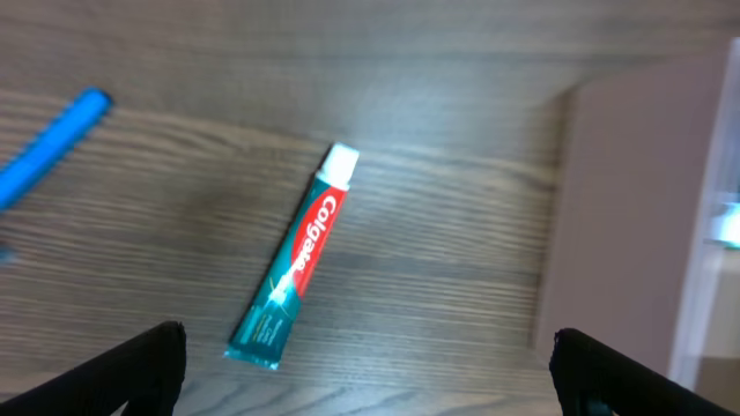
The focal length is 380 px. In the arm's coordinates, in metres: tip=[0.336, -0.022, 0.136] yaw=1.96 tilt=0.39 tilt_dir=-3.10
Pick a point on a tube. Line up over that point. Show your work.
Tube: at (258, 341)
Where the gripper would land: (337, 241)
Gap right in the image ≈ -0.048 m
Gap up in the image ≈ -0.058 m
Image right, in the arm's axes = (cos(yaw), sin(yaw)) = (cos(1.96), sin(1.96)) = (-0.379, 0.925)
Image up, in the arm's axes = (-sin(yaw), cos(yaw)) = (-0.925, -0.379)
Move = gap right × image right + gap up × image up = -0.048 × (-0.379, 0.925) + (-0.058) × (-0.925, -0.379) = (0.072, -0.022) m
Target = tip + move = (0.336, -0.022) + (0.072, -0.022) = (0.408, -0.044) m
Length of the move = √(0.072² + (-0.022)²) = 0.075 m
Already lined up (within 0.02 m)? 0.075 ≥ 0.02, so no
